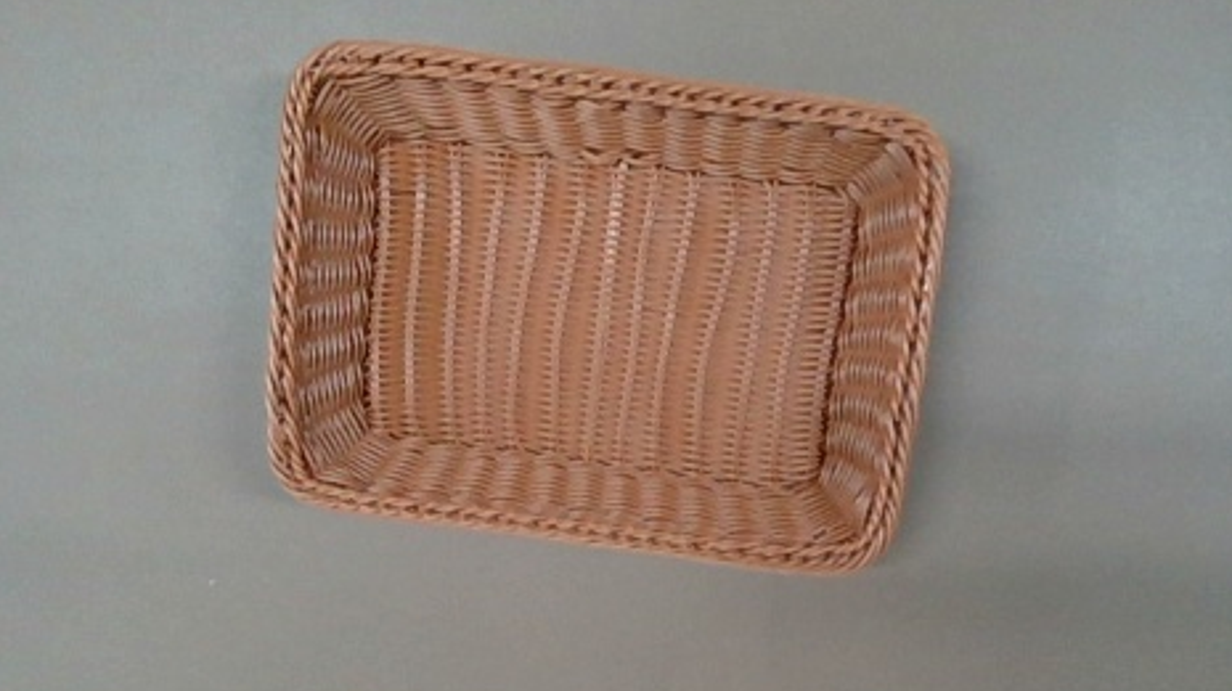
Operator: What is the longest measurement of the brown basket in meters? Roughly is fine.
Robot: Probably 0.34 metres.
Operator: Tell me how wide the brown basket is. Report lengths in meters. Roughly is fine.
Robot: 0.24 metres or so.
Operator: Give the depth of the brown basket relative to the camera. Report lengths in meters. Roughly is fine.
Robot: Approximately 0.59 metres.
